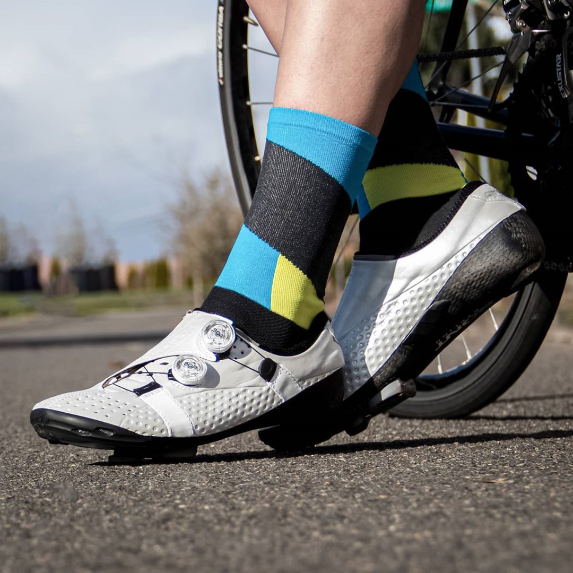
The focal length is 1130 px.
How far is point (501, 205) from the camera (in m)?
0.952
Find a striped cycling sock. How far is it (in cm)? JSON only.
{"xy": [293, 229], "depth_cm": 92.5}
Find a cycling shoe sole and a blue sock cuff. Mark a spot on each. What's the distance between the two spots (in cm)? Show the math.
Cycling shoe sole: pixel (179, 446), depth: about 91.9 cm
Blue sock cuff: pixel (324, 144), depth: about 92.2 cm
Gap across the image: about 27.4 cm
Depth gap = 92.2 - 91.9 = 0.3 cm
Straight-line distance = sqrt(gap across the image^2 + depth gap^2) = sqrt(27.4^2 + 0.3^2) = 27.4 cm
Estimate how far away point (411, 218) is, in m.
0.980
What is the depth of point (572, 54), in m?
0.976
